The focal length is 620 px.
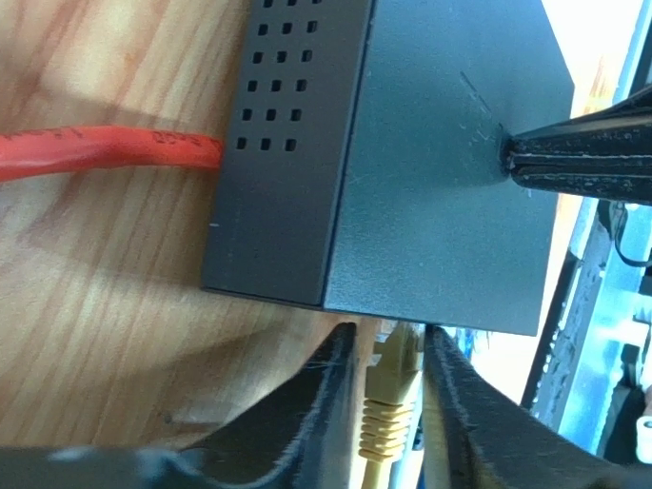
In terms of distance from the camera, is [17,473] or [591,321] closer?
[17,473]

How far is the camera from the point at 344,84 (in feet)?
0.327

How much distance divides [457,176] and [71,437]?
3.56 inches

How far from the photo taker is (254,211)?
0.106 m

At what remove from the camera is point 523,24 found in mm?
163

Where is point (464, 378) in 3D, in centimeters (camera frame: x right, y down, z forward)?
(2.4, 2.3, 10.5)

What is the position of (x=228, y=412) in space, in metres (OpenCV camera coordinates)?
(-0.021, 0.037, 0.138)

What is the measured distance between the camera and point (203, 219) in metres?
0.119

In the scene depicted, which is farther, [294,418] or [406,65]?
[406,65]

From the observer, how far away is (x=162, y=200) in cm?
11.0

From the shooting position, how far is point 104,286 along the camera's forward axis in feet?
0.341

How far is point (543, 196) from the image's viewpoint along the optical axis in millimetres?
203

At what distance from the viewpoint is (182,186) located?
0.372ft

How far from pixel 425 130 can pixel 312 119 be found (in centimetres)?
2.8

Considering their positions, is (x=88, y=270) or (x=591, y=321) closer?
(x=88, y=270)

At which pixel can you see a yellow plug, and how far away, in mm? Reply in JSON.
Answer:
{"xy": [391, 395], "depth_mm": 139}

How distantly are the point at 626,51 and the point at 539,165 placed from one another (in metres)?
0.363

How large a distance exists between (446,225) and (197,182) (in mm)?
53
